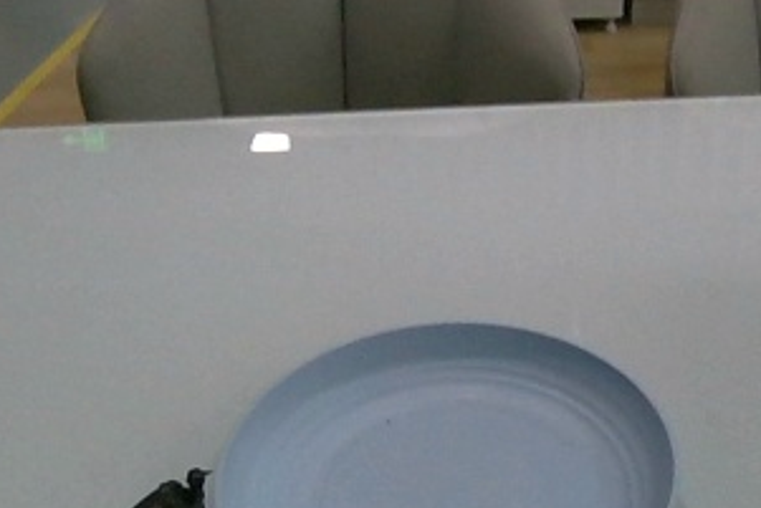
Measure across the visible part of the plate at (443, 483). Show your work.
Actual span: about 19.5 cm
Edges: (216, 487), (673, 487)
Apparent span = 673 - 216 = 457 px
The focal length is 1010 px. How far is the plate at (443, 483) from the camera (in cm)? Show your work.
Distance = focal length * actual span / apparent span = 1010 * 19.5 / 457 = 43.1 cm
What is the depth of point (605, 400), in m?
0.490
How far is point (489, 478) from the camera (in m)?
0.459
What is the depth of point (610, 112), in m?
0.838
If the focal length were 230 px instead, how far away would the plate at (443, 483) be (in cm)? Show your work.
Distance = focal length * actual span / apparent span = 230 * 19.5 / 457 = 9.8 cm
